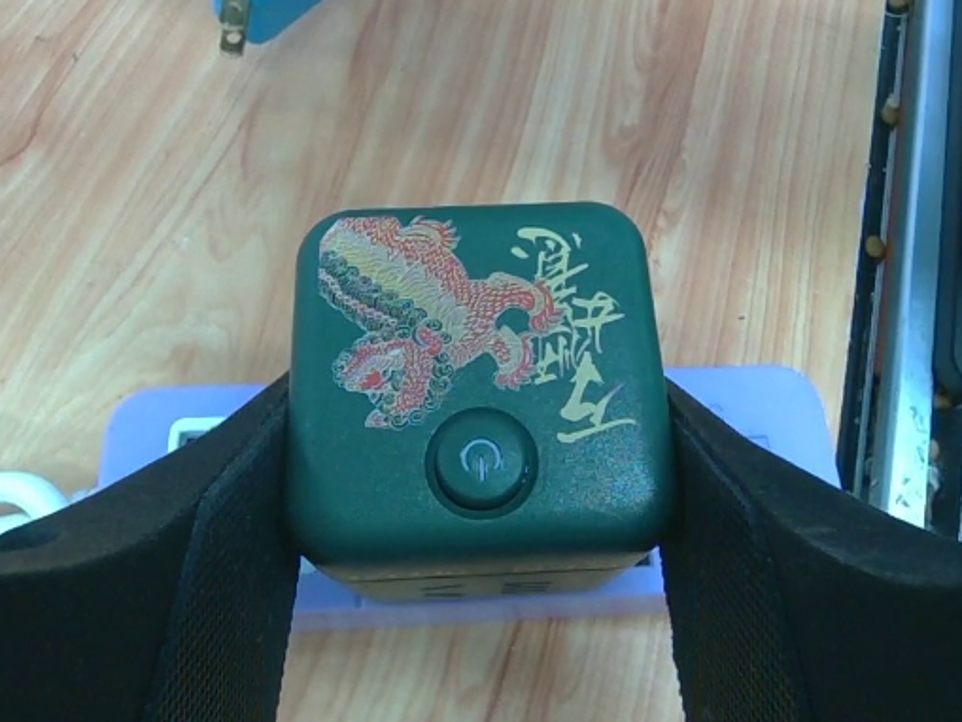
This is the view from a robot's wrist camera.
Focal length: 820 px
[request] The purple power strip would end up on which side, left or right, if the picture were turned through 360°?
[reply] right
[request] With x increasing rightward, is the step dx from the image centre to the purple power strip positive?
[reply] yes
[request] Starting at the camera, which would the arm touch after the longer straight move, the purple power strip or the dark green cube plug?
[reply] the purple power strip
[request] Suppose a depth sensor's output is colored so far things are bright and near things are dark. Which of the purple power strip or the dark green cube plug shows up darker?
[reply] the dark green cube plug
